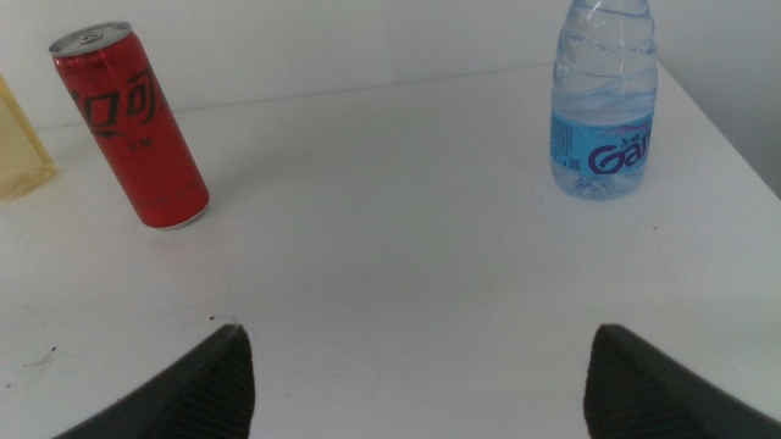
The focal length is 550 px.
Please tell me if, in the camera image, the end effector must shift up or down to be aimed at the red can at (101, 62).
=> Head up to aim at the red can.
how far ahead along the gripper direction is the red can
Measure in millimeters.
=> About 263 mm.
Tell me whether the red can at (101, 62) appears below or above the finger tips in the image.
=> The red can at (101, 62) appears above the finger tips in the image.
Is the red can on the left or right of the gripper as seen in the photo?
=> Looks like left.
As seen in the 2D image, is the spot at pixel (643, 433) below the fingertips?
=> Yes.
